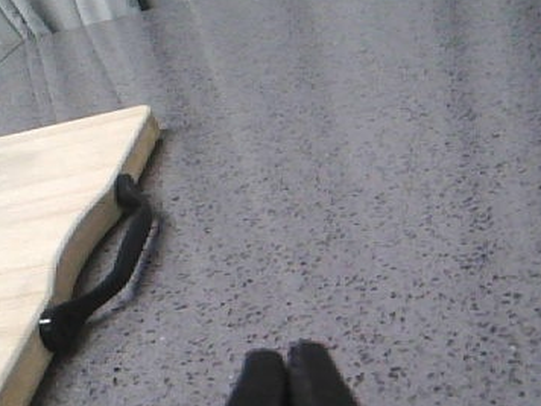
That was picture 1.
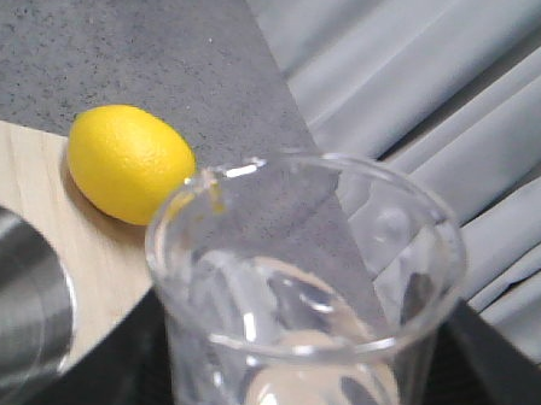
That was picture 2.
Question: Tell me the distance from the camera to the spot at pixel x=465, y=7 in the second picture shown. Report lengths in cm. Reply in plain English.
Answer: As far as I can tell, the spot at pixel x=465, y=7 in the second picture shown is 63.0 cm from the camera.

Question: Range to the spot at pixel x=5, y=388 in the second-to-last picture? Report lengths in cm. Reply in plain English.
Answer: In camera coordinates, the spot at pixel x=5, y=388 in the second-to-last picture has a depth of 22.4 cm.

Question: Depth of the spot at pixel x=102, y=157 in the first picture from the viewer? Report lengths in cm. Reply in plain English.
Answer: As far as I can tell, the spot at pixel x=102, y=157 in the first picture is 36.6 cm from the camera.

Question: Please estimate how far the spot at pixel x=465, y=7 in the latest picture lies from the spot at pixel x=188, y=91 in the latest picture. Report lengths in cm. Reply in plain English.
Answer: Straight-line distance, the spot at pixel x=465, y=7 in the latest picture to the spot at pixel x=188, y=91 in the latest picture: 31.8 cm.

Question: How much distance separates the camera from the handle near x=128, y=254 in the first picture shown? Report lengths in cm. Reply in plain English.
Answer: The handle near x=128, y=254 in the first picture shown is at a depth of 28.8 cm.

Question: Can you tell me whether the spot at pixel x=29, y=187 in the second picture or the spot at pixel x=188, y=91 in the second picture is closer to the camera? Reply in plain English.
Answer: The nearer to the camera, of the spot at pixel x=29, y=187 in the second picture and the spot at pixel x=188, y=91 in the second picture, is the spot at pixel x=29, y=187 in the second picture.

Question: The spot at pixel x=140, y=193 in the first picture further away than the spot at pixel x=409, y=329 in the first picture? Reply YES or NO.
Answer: YES

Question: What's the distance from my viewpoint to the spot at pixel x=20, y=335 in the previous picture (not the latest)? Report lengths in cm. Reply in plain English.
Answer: The camera's distance to the spot at pixel x=20, y=335 in the previous picture (not the latest) comes out to 24.6 cm.

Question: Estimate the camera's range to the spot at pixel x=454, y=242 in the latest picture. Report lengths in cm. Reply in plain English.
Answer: The photo places the spot at pixel x=454, y=242 in the latest picture at a depth of 9.7 cm.

